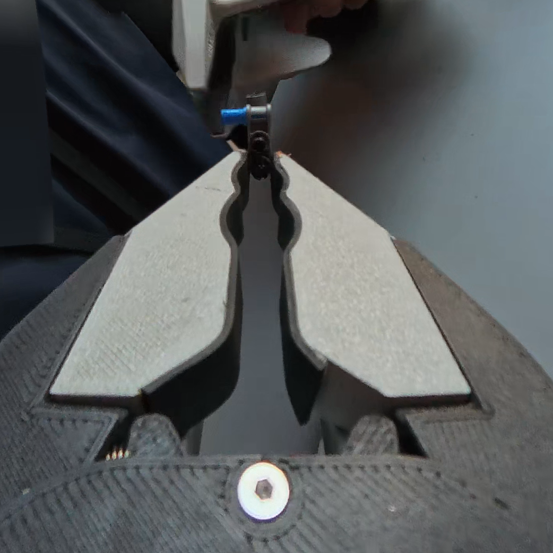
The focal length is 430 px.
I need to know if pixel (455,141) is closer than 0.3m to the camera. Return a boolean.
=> True
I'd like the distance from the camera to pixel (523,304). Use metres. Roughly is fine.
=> 0.14m.
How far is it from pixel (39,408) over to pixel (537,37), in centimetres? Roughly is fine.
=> 23cm.
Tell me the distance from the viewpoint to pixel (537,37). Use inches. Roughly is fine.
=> 7in.
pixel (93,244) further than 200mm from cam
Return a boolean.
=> True
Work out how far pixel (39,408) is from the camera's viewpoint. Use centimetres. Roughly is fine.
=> 7cm.
